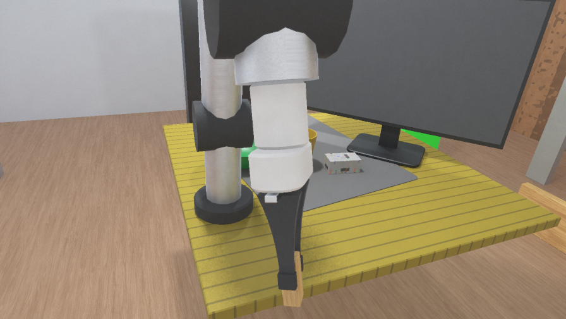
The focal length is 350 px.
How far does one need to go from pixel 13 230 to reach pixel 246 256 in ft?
5.946

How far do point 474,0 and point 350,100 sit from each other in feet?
1.333

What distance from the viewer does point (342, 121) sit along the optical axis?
1.338 meters

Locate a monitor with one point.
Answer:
(431,71)

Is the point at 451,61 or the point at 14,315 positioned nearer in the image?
the point at 451,61

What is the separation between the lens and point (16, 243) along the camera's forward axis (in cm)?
174.9

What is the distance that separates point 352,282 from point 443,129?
58.7cm

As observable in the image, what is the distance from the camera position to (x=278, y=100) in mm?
294

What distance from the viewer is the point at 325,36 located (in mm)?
290

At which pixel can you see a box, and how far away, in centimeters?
[342, 162], 93.5 centimeters

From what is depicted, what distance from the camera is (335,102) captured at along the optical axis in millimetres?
1122

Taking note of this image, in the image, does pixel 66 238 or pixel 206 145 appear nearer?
pixel 206 145

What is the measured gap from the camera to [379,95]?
41.23 inches

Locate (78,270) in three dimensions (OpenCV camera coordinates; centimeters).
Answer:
(-94.1, 51.0, 160.8)

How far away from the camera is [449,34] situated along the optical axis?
907mm

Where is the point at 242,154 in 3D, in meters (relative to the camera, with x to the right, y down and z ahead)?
(-0.118, -0.014, 1.014)

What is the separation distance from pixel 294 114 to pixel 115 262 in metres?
1.670

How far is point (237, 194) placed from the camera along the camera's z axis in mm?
739

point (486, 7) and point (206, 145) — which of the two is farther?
point (486, 7)
